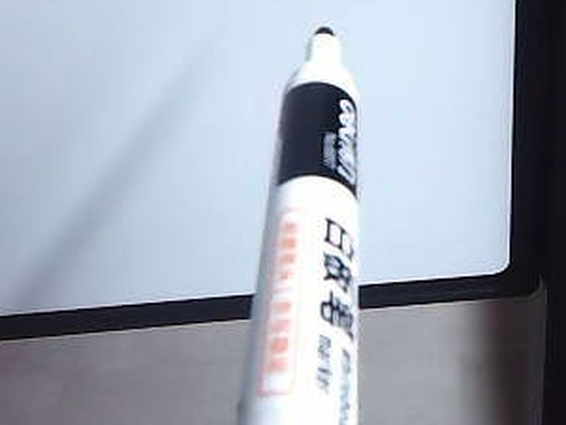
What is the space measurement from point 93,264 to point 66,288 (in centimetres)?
2.2

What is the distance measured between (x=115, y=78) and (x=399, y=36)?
0.421 ft

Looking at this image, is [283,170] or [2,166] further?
[2,166]

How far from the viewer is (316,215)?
12.3 centimetres

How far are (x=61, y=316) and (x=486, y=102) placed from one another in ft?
0.822

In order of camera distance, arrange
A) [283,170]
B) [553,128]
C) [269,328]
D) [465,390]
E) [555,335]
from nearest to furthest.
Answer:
[269,328], [283,170], [553,128], [555,335], [465,390]

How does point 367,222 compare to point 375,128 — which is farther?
point 367,222

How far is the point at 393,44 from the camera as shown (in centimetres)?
37.5

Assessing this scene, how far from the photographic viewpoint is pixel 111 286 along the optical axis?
46.1 centimetres

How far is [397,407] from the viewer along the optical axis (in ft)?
4.263

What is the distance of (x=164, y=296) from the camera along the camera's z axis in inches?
18.28

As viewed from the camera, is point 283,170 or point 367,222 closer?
point 283,170

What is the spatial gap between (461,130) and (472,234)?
2.48 inches

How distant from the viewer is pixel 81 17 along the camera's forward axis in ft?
1.224

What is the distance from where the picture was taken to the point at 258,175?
418mm

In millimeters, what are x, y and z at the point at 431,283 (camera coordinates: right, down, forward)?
(79, 38, 456)

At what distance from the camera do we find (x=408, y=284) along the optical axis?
0.457 meters

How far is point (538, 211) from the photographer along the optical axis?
0.422 meters

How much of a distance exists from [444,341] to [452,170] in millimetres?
1021

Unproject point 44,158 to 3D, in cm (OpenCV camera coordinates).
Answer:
(-11.1, -2.6, 41.6)

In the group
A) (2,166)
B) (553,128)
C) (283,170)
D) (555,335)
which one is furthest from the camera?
(555,335)

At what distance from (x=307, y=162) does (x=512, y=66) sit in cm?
27.4

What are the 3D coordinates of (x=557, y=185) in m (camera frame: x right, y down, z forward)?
(0.131, -0.013, 0.399)
